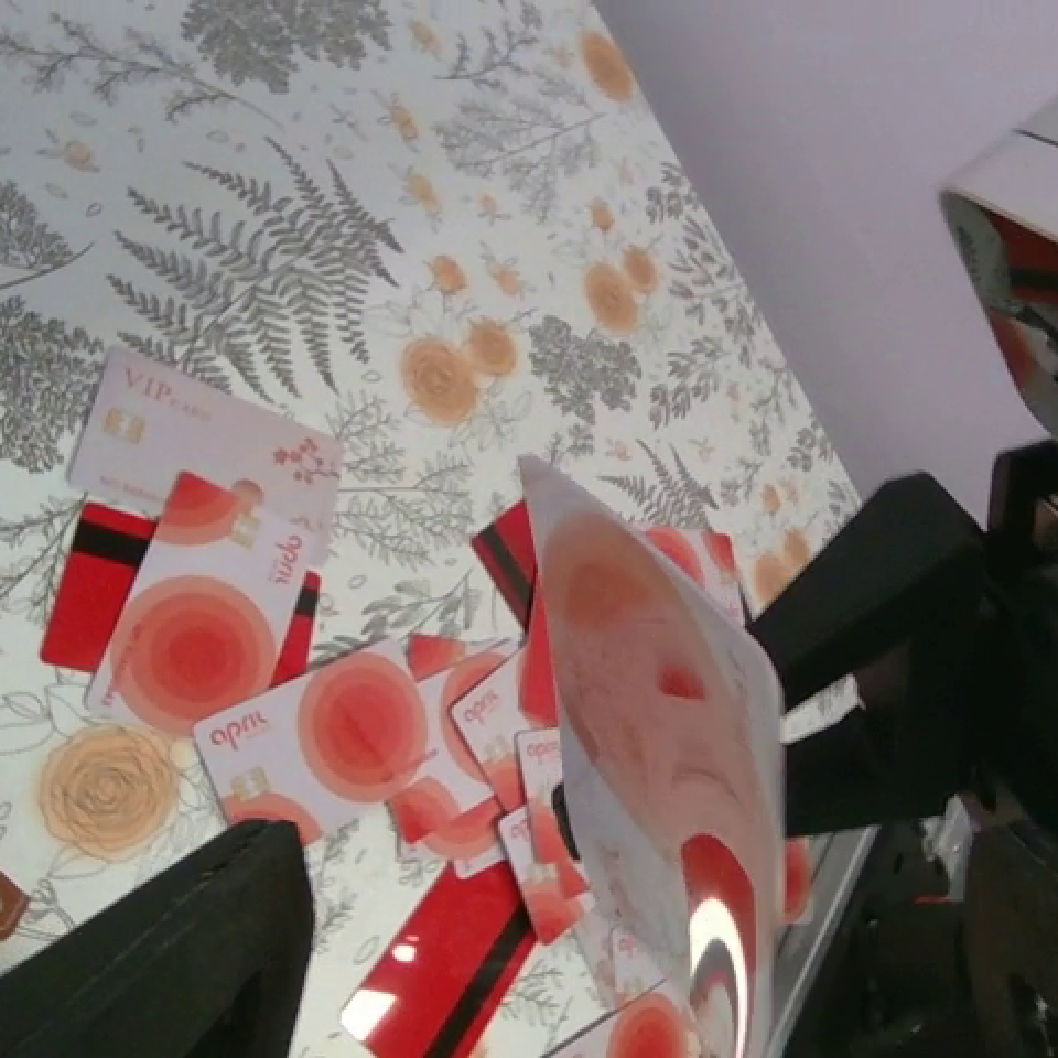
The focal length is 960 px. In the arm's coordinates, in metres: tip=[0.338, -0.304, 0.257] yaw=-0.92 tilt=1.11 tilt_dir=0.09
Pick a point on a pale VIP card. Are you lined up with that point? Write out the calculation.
Pale VIP card: pixel (168, 424)
Where the gripper would land, going straight down: (9, 919)
Error right in the picture ≈ 0.021 m
Error up in the picture ≈ 0.160 m
Picture right, in the arm's axes = (cos(yaw), sin(yaw)) = (cos(-0.92), sin(-0.92)) = (0.606, -0.796)
Picture up, in the arm's axes = (-sin(yaw), cos(yaw)) = (0.796, 0.606)
Move = error right * picture right + error up * picture up = 0.021 * (0.606, -0.796) + 0.160 * (0.796, 0.606) = (0.140, 0.080) m
Goal = tip + move = (0.338, -0.304) + (0.140, 0.080) = (0.478, -0.224) m
Length of the move = sqrt(0.140^2 + 0.080^2) = 0.161 m
Lined up (within 0.02 m)? 0.161 >= 0.02, so no
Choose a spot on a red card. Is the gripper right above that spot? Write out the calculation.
Red card: pixel (109, 534)
Where the gripper would land, going straight down: (9, 919)
Error right in the picture ≈ 0.011 m
Error up in the picture ≈ 0.116 m
Picture right, in the arm's axes = (cos(yaw), sin(yaw)) = (cos(-0.92), sin(-0.92)) = (0.606, -0.796)
Picture up, in the arm's axes = (-sin(yaw), cos(yaw)) = (0.796, 0.606)
Move = error right * picture right + error up * picture up = 0.011 * (0.606, -0.796) + 0.116 * (0.796, 0.606) = (0.099, 0.062) m
Goal = tip + move = (0.338, -0.304) + (0.099, 0.062) = (0.437, -0.242) m
Length of the move = sqrt(0.099^2 + 0.062^2) = 0.117 m
Lined up (within 0.02 m)? 0.117 >= 0.02, so no
